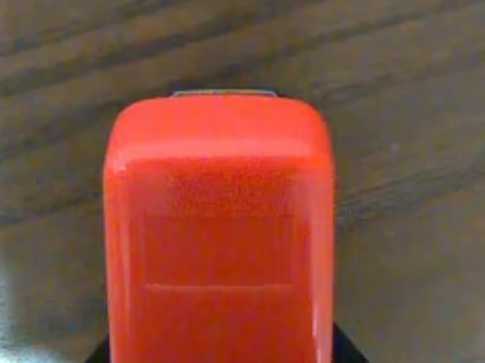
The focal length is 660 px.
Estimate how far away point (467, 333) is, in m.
0.101
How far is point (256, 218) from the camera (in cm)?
6.3
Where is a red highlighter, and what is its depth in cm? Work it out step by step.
Location: (220, 167)
Opposite edges: (108, 293), (331, 293)
Size in pixels = 331 - 108 = 223 px
Real size ≈ 2.2 cm
Distance from the camera = focal length · real size / size in pixels = 660 · 2.2 / 223 = 6.5 cm
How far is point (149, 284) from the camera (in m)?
0.063
